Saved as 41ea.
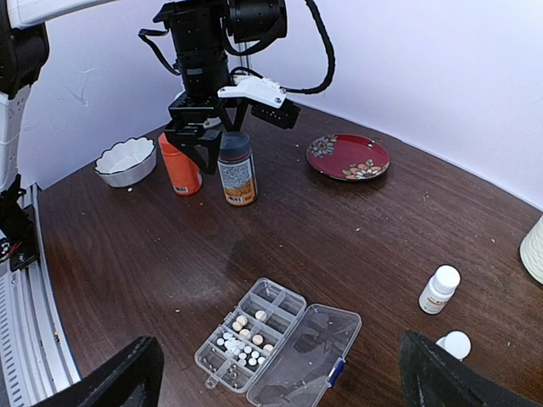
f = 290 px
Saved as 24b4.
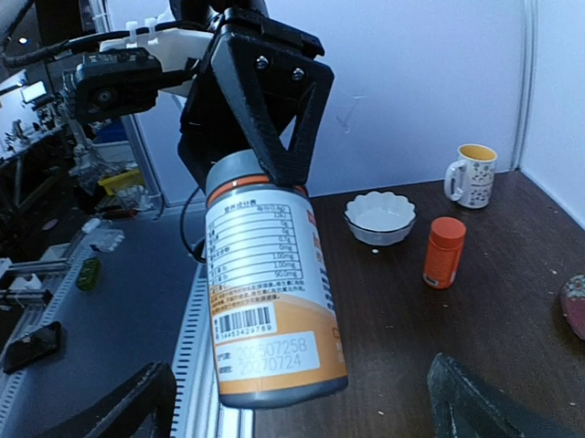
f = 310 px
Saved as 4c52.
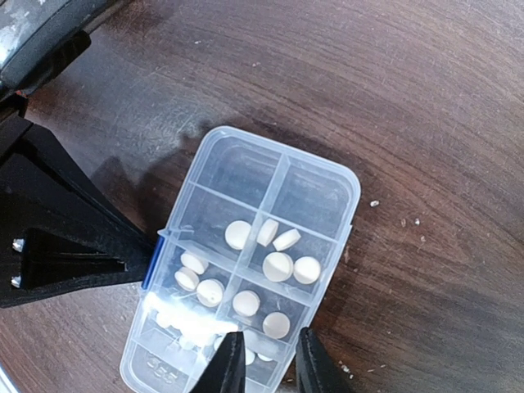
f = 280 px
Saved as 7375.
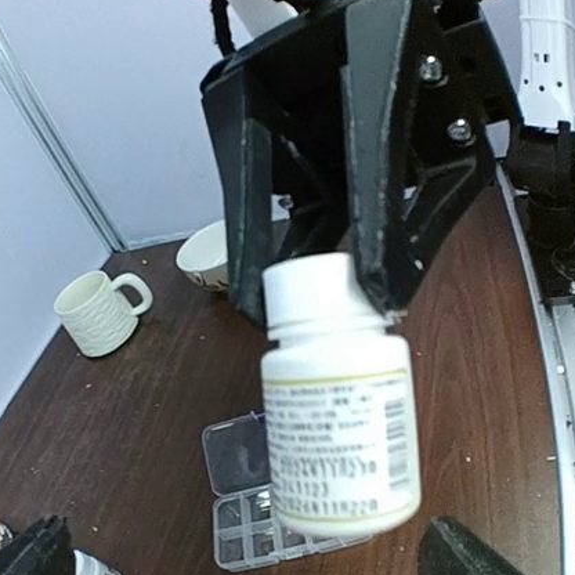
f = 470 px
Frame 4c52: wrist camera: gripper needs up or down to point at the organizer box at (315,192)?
Up
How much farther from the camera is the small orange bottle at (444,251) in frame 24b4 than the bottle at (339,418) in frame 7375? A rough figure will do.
32 cm
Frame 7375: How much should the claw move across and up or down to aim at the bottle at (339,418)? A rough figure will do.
2 cm to the right, 3 cm up
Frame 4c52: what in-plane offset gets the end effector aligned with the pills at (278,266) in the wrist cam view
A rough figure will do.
0 cm to the right, 2 cm up
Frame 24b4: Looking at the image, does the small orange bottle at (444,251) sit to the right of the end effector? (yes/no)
Yes
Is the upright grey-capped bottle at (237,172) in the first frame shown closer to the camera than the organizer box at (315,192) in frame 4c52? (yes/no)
No
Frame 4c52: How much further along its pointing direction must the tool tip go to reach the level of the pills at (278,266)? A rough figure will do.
~2 cm
